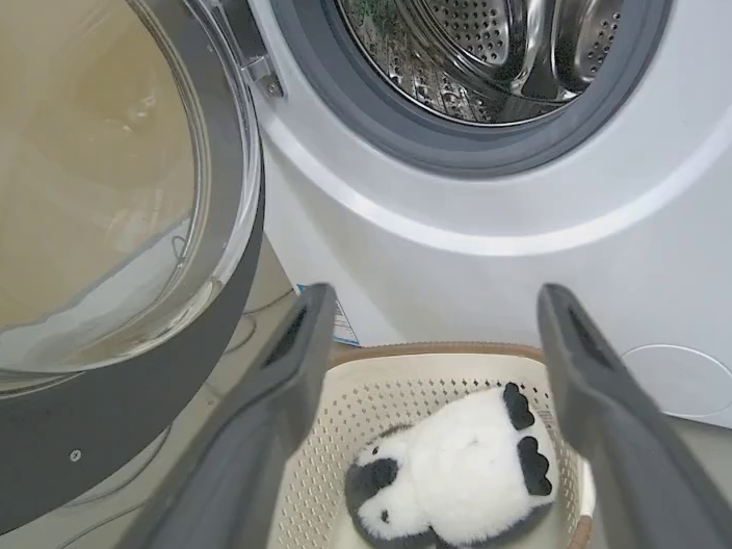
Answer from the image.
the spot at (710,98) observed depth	0.33 m
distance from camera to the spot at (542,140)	0.42 m
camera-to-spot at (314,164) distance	0.57 m
